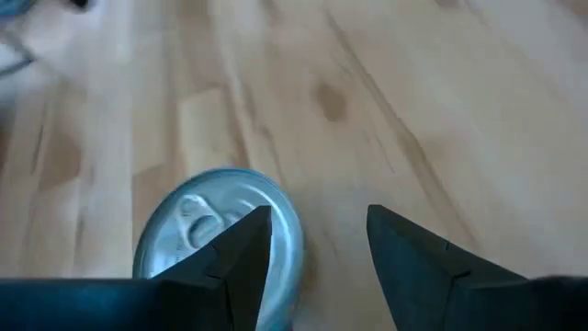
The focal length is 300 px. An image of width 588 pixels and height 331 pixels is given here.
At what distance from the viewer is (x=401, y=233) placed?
81 mm

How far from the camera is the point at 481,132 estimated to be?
169 mm

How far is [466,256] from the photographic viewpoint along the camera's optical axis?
2.64 inches

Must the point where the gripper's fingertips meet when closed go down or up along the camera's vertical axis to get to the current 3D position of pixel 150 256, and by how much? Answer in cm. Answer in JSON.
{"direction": "down", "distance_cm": 2.3}

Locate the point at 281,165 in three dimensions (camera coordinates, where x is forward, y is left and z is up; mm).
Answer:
(189, 9, 2)

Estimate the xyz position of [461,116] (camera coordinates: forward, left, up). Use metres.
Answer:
(0.176, -0.099, 0.031)

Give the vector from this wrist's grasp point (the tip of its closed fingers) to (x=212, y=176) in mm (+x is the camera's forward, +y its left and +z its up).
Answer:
(44, 53, 15)

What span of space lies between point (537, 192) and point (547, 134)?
3.5 cm

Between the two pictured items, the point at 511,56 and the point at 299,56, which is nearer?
the point at 511,56

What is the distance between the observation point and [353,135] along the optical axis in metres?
0.187

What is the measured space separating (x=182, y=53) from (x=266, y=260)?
9.18 inches

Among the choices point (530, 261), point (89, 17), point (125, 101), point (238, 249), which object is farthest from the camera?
point (89, 17)

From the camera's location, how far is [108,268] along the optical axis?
0.184 meters

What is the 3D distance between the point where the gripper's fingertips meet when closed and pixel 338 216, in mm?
59

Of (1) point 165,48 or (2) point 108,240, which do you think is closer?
(2) point 108,240

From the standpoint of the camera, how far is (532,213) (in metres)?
0.146

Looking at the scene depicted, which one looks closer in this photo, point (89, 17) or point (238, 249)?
point (238, 249)

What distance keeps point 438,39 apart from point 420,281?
0.627 feet

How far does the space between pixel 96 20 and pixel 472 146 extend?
0.386 m

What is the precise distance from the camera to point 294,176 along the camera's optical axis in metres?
0.183

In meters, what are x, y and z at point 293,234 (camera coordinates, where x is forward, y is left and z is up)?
(0.129, 0.001, -0.029)

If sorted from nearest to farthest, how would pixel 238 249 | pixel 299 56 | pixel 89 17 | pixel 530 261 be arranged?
pixel 238 249 → pixel 530 261 → pixel 299 56 → pixel 89 17

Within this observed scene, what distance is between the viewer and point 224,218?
143 mm

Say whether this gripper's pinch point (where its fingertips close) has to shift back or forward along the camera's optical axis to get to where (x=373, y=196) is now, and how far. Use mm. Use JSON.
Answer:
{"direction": "forward", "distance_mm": 57}

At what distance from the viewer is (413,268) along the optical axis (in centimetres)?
7.3

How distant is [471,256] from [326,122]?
138 mm

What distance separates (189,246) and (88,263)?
0.100 m
